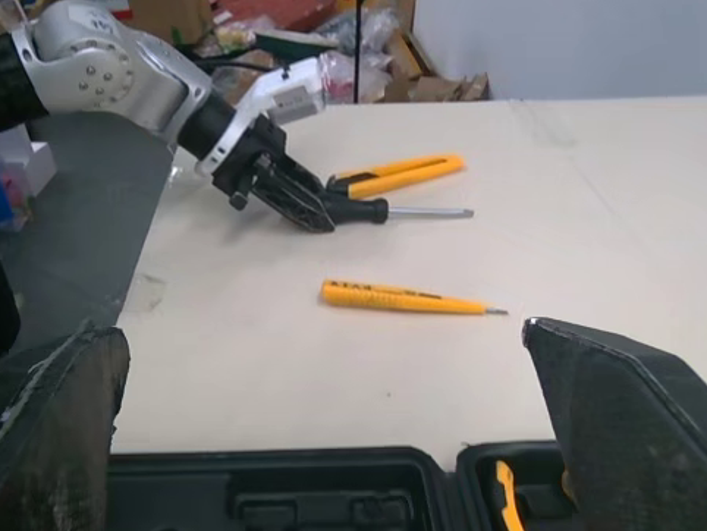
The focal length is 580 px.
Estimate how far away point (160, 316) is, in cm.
38.9
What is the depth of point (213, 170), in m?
0.44
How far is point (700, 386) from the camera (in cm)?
6.8
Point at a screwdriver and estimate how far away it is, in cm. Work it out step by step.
Pixel: (346, 294)
Opposite edges: (321, 291), (503, 309)
Size in pixels = √((503 − 321)² + (309 − 291)²) = 183 px
True size ≈ 12.2 cm
Distance = focal length × true size / size in pixels = 580 × 12.2 / 183 = 38.7 cm
